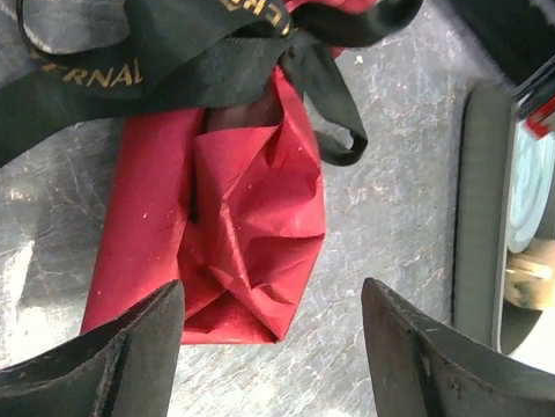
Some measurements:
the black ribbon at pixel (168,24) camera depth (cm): 14.8
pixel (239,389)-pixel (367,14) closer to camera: pixel (367,14)
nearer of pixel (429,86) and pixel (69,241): pixel (69,241)
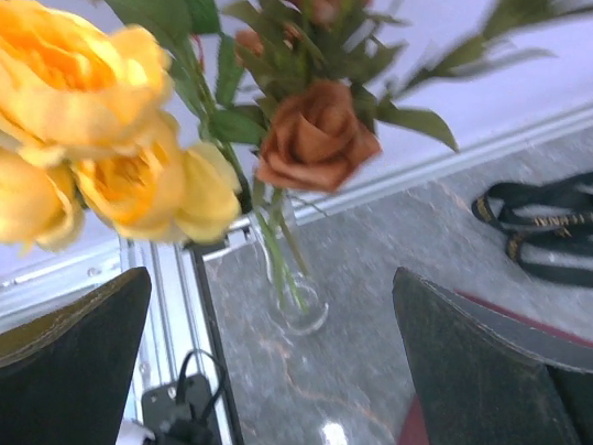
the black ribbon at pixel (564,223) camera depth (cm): 49.0
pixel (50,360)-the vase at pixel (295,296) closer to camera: pixel (50,360)
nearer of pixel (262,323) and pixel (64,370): pixel (64,370)
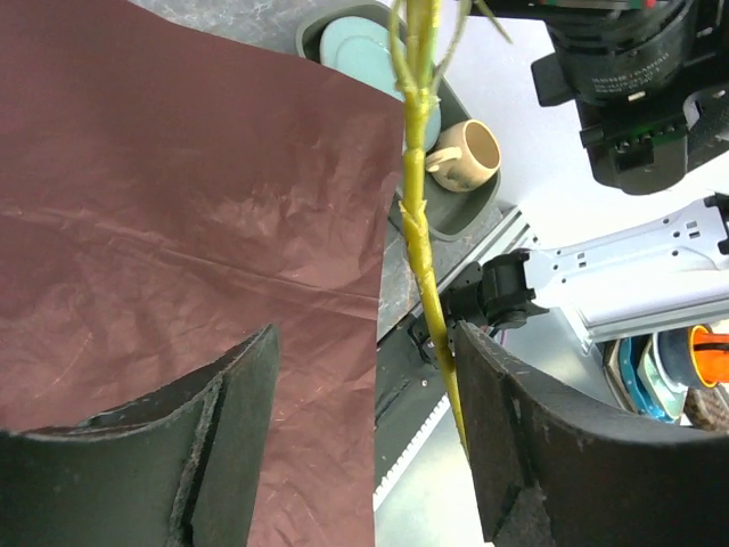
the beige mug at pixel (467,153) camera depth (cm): 64.3
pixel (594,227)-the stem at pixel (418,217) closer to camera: stem at pixel (418,217)
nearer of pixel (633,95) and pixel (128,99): pixel (633,95)
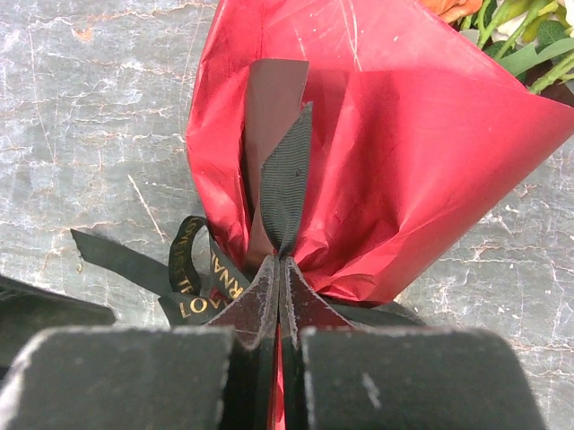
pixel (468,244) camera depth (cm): 25.9
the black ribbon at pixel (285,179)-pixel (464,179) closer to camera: black ribbon at pixel (285,179)
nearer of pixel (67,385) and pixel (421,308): pixel (67,385)
